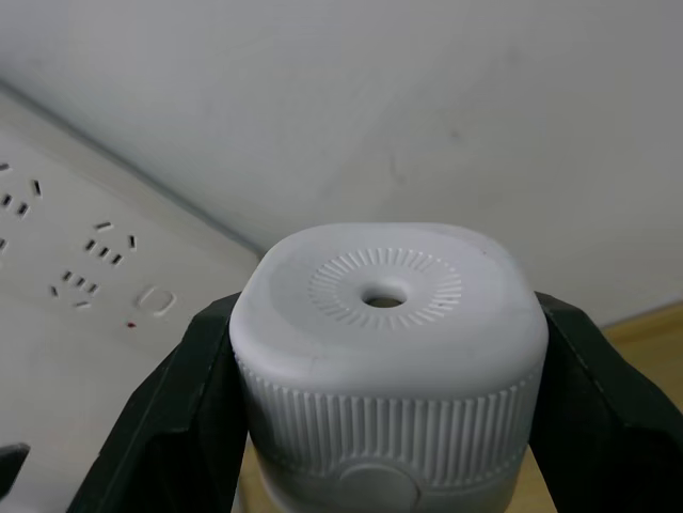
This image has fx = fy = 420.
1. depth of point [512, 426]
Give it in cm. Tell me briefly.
6.7 cm, roughly.
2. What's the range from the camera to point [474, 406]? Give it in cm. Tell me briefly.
Depth: 6.1 cm.
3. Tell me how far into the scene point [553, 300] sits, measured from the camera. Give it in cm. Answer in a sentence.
I'd say 8.4 cm.
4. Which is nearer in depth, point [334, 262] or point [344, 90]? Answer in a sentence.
That would be point [334, 262].
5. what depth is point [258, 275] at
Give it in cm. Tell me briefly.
8.4 cm from the camera.
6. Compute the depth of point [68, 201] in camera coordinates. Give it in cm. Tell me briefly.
Close to 17.3 cm.
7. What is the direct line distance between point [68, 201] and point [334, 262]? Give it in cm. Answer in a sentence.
It comes to 14.2 cm.
